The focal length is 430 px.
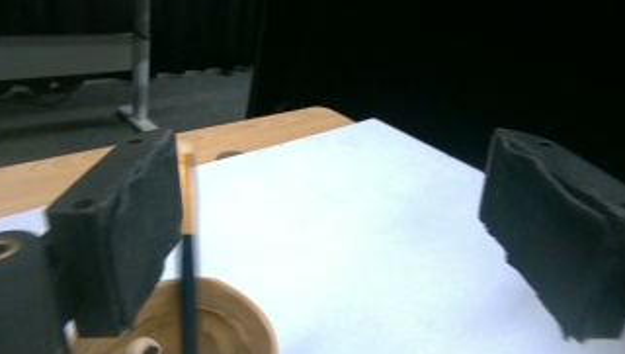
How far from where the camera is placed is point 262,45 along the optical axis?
142.1 cm

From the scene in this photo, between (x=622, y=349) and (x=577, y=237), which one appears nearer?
(x=577, y=237)

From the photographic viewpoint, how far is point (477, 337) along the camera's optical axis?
30.3 centimetres

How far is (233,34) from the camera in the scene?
8.279ft

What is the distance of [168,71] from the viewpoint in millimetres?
2352

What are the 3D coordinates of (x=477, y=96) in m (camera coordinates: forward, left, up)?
(0.939, -0.363, 0.177)

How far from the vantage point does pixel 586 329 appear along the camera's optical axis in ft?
0.256

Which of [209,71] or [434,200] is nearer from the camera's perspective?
[434,200]

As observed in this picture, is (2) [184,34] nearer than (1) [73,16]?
No

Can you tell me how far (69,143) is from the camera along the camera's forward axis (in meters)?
1.607

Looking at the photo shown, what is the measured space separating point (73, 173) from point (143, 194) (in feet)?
1.171

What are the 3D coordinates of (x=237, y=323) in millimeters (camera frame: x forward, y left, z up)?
(184, 33, -64)

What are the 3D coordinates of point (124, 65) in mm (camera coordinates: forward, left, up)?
(1713, 775, 458)

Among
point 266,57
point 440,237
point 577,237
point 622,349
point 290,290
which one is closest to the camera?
point 577,237

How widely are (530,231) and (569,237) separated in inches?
0.43

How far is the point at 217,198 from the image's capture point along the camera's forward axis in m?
0.377

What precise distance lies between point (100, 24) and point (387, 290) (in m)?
1.802

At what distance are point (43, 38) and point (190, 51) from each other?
0.965m

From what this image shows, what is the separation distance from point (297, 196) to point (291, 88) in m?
1.059

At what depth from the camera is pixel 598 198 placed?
0.074 metres

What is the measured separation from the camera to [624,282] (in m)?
0.073

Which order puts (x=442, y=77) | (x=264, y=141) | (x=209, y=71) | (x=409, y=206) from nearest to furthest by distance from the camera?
(x=409, y=206) < (x=264, y=141) < (x=442, y=77) < (x=209, y=71)

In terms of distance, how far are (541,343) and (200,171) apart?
31.9 cm
